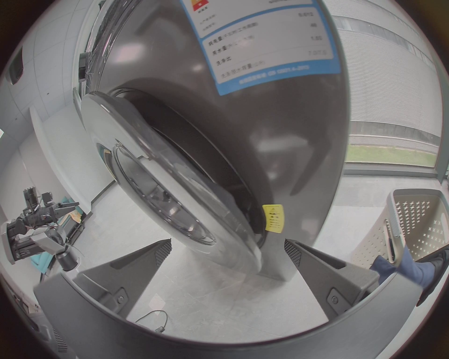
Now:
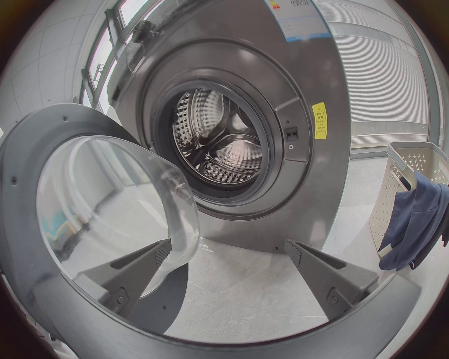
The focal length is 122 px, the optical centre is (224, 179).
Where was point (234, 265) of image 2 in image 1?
[213, 275]
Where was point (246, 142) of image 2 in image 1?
hidden
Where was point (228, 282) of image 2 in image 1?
[205, 289]
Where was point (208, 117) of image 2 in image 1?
hidden
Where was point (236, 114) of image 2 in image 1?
hidden
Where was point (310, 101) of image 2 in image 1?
[265, 200]
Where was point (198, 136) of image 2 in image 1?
hidden
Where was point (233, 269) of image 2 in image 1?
[211, 278]
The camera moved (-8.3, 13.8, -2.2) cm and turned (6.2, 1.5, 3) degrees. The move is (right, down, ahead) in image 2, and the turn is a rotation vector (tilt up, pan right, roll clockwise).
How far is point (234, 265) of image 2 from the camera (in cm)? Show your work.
Match in image 1: (213, 275)
Lens distortion: too large to triangulate
Depth by eye ≈ 44.8 cm
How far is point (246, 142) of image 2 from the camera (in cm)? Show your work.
Match in image 1: hidden, so can't triangulate
Depth by eye ≈ 51.5 cm
